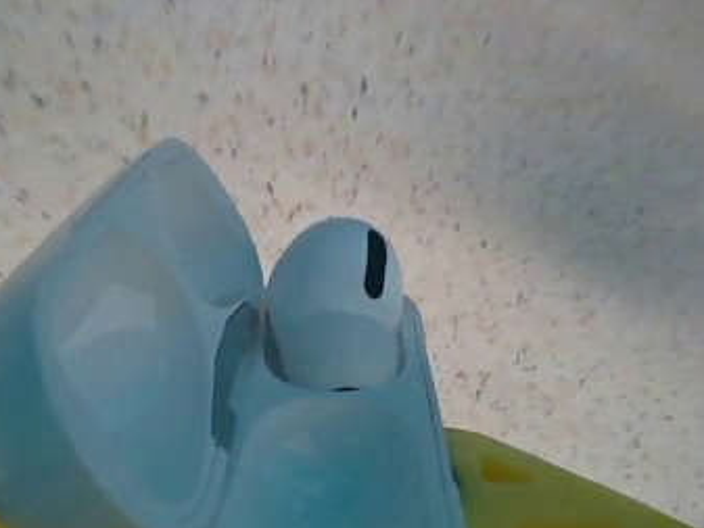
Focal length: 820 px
If the glossy white earbud located at (335, 286) and the lid were accidentally swapped, on which side of the glossy white earbud located at (335, 286) would the lid then be, left or right?

right

Sweeping sideways from the photo's centre, which direction gets you to the edge without ever passing the charging case located at (126, 416), left or right?

right

Which half of the picture (right or left) would you mask so that the lid disappears?

left

